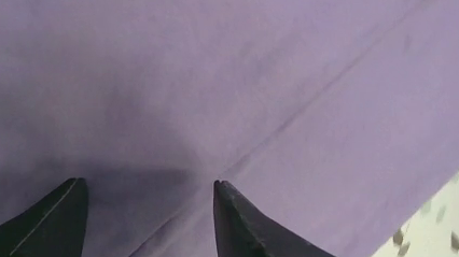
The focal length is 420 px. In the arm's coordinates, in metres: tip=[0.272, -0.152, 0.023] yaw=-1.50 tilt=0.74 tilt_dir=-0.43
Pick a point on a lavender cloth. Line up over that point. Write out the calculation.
Lavender cloth: pixel (283, 27)
Spot straight below the gripper: (133, 174)
Error right in the picture ~ 0.067 m
Error up in the picture ~ 0.056 m
Picture right, in the arm's axes = (cos(yaw), sin(yaw)) = (cos(-1.50), sin(-1.50)) = (0.071, -0.997)
Picture up, in the arm's axes = (-sin(yaw), cos(yaw)) = (0.997, 0.071)
Move = error right * picture right + error up * picture up = 0.067 * (0.071, -0.997) + 0.056 * (0.997, 0.071) = (0.061, -0.063) m
New position = tip + move = (0.272, -0.152) + (0.061, -0.063) = (0.333, -0.215) m
Distance to move = sqrt(0.061**2 + (-0.063)**2) = 0.088 m
Lined up before moving (within 0.02 m)? 0.088 >= 0.02, so no
